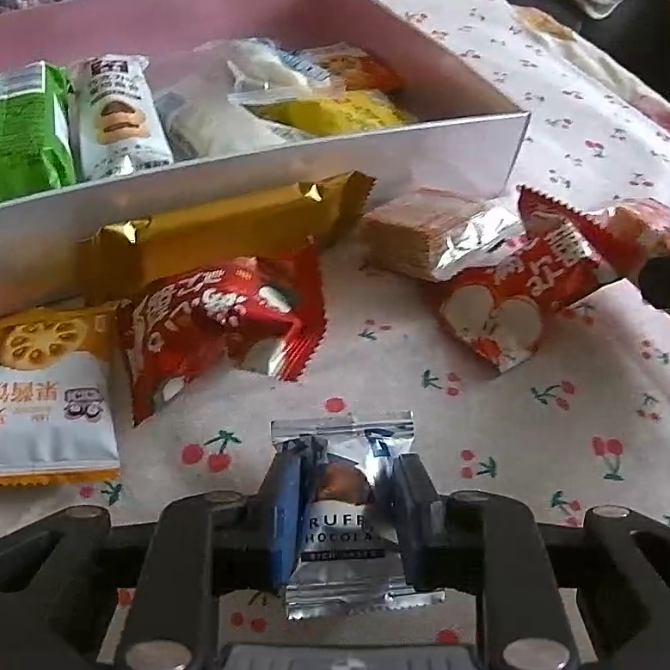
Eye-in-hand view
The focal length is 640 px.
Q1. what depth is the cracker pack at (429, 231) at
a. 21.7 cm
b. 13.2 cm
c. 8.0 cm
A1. a. 21.7 cm

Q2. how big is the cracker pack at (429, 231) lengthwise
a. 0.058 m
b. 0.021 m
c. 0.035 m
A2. a. 0.058 m

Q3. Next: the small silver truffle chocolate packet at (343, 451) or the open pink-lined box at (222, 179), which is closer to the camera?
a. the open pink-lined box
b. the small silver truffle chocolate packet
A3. b. the small silver truffle chocolate packet

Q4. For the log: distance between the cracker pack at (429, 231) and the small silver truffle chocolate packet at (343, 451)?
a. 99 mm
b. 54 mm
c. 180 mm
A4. a. 99 mm

